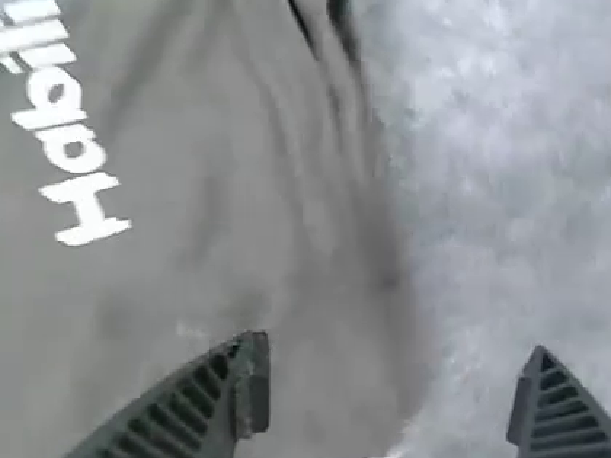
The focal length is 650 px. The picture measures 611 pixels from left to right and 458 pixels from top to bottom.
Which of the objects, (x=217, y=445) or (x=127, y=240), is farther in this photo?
(x=127, y=240)

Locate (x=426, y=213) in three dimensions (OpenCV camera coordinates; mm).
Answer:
(39, -5, 212)

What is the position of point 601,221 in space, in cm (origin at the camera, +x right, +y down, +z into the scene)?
(9.9, -0.2, 21.9)

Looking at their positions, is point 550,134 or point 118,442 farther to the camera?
point 550,134

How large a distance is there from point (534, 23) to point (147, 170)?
0.423 feet

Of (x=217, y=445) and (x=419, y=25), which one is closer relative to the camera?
(x=217, y=445)

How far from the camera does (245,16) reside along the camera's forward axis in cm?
19.8

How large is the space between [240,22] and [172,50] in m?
0.02

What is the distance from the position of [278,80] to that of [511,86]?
0.244 feet

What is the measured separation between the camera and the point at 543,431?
87 mm

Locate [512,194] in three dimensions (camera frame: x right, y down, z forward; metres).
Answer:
(0.068, -0.011, 0.215)

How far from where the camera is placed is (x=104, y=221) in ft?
0.65

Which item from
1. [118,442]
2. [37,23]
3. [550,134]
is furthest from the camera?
[550,134]

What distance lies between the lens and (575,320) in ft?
0.73

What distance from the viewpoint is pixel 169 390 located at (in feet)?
0.31

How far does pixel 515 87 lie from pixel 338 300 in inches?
3.49

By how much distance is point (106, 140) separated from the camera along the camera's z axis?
0.648 feet

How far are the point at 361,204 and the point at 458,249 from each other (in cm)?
3.6

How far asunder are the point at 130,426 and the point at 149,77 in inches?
5.15

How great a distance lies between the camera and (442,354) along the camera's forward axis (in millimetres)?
219

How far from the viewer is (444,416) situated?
0.730ft

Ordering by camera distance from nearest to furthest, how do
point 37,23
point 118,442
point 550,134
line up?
1. point 118,442
2. point 37,23
3. point 550,134

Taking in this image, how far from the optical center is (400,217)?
0.21 m
